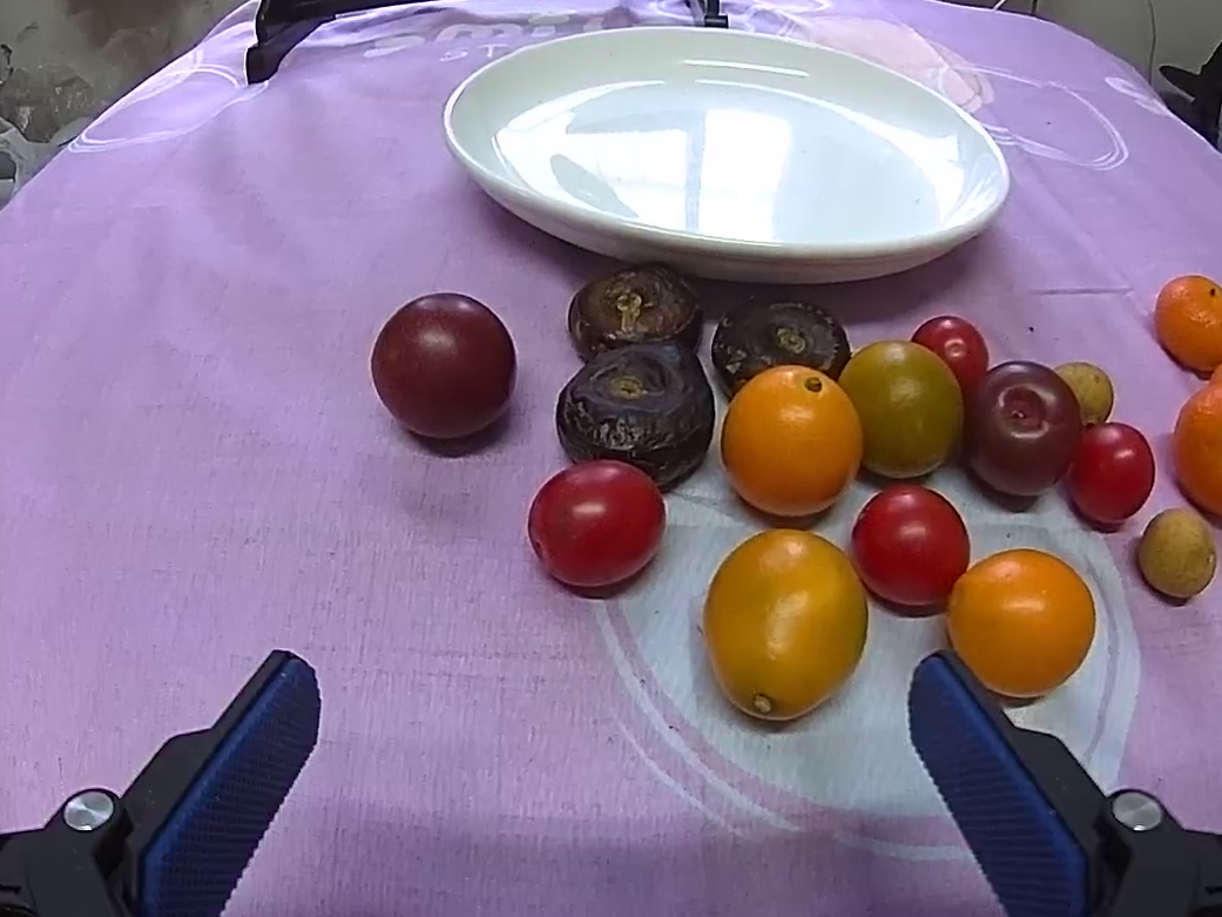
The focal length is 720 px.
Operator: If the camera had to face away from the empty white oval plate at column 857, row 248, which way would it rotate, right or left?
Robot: Left.
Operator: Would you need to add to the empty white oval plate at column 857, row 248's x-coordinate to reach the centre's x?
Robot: No.
